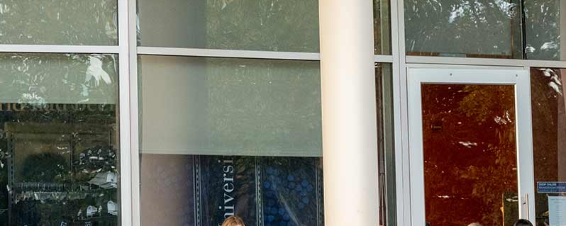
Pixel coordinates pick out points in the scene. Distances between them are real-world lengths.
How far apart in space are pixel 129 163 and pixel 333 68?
75.7 inches

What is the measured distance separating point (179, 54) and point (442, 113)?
91.9 inches

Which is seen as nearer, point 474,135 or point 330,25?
point 330,25

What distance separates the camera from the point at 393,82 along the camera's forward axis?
11959mm

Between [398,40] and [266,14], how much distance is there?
1.16m

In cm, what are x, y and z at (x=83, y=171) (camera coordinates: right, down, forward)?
(-156, 46, 1101)

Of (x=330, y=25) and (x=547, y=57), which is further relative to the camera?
(x=547, y=57)

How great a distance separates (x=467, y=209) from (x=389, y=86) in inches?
48.1

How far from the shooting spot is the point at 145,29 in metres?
11.2

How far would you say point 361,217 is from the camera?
10100 millimetres

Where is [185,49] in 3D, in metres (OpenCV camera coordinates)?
(-0.78, -0.51, 11.30)

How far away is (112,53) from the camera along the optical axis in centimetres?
1114

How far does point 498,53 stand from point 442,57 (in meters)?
0.52

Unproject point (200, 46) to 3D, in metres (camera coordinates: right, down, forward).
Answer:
(-0.66, -0.54, 11.38)

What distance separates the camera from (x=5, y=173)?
10.9 meters

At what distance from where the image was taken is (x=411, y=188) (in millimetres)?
11890

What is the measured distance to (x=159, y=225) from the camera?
11.1 metres

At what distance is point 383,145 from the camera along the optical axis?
1193 cm

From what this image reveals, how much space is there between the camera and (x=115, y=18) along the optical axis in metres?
11.2

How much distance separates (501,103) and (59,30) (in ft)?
12.5
